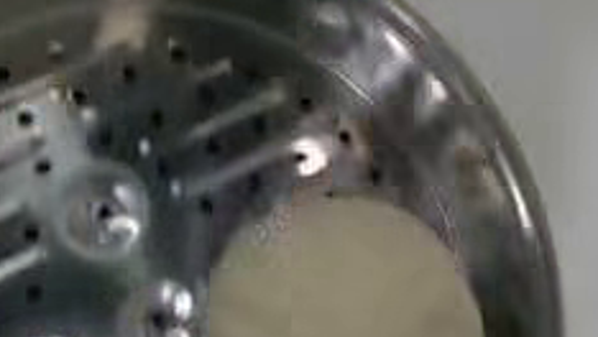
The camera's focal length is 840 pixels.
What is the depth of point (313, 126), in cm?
38.6
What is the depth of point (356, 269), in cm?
22.5
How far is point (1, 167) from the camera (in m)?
0.35
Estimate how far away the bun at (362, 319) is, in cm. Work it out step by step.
Real span ~ 7.3 cm
Edge pixels: (210, 319), (481, 319)
Apparent span = 481 - 210 = 271 px
Depth = focal length * real span / apparent span = 840 * 7.3 / 271 = 22.6 cm
